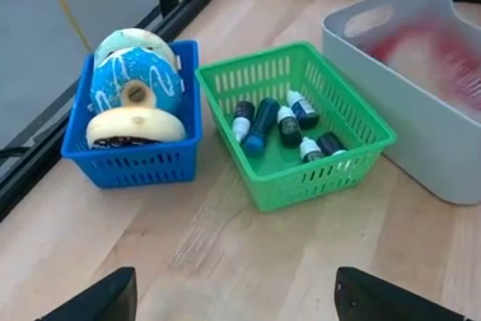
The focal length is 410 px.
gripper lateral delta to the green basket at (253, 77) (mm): right 44
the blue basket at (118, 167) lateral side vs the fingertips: left
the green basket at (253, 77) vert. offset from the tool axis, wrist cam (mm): up 40
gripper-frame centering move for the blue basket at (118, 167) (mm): left 76 / down 29
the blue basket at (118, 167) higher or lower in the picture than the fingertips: higher
